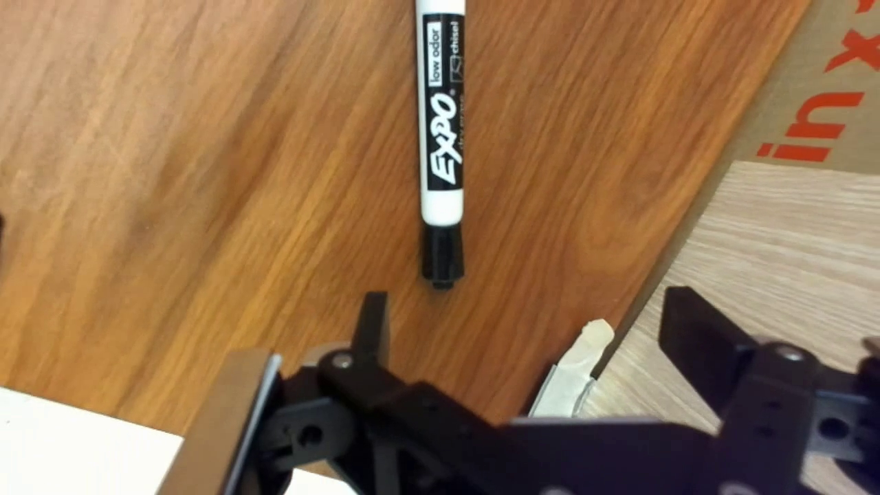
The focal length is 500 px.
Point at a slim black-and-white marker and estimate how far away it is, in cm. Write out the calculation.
Location: (441, 260)
Endpoints: (419, 144), (463, 144)
Apparent size = 463 - 419 = 44 px
Real size ≈ 1.6 cm
Distance = focal length · real size / apparent size = 500 · 1.6 / 44 = 18.2 cm
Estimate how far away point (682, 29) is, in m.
0.211
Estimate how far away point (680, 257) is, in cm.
23.9
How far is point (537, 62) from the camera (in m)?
0.198
